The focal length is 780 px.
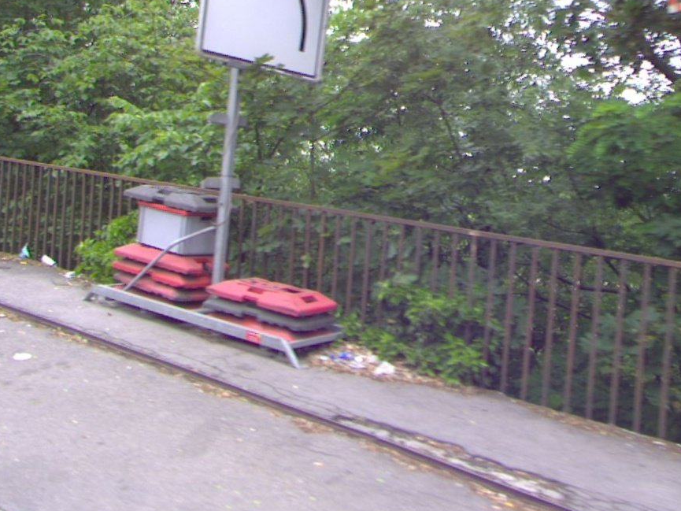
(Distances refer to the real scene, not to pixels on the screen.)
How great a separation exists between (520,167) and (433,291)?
98.3 inches

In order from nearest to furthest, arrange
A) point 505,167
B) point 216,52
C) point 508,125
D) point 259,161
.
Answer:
point 216,52 → point 508,125 → point 505,167 → point 259,161

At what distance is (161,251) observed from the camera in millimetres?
6089

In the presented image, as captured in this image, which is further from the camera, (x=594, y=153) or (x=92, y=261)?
(x=92, y=261)

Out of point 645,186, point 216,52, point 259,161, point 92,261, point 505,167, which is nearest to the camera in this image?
point 645,186

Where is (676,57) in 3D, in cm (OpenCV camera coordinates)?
(340, -192, 745)

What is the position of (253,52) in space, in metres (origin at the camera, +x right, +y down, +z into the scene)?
(-0.63, -1.45, 5.74)

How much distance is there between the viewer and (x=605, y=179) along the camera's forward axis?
5.45 metres

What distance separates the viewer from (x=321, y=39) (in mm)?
6248

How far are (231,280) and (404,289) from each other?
1.82 m

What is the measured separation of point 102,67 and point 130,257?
3.65 meters

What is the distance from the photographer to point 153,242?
6.15m

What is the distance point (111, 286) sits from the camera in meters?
6.98

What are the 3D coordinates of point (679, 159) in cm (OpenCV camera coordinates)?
(223, -60, 488)

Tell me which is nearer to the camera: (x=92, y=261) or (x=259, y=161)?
(x=92, y=261)

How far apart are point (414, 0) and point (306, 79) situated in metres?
1.19

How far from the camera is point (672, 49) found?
7494 millimetres

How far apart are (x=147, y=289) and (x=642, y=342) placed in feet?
11.9

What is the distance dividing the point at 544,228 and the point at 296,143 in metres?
3.88

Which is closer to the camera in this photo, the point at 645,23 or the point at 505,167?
the point at 645,23

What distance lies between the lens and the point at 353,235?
18.5ft

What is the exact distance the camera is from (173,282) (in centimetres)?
586

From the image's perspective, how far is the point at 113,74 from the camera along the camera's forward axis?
31.9ft
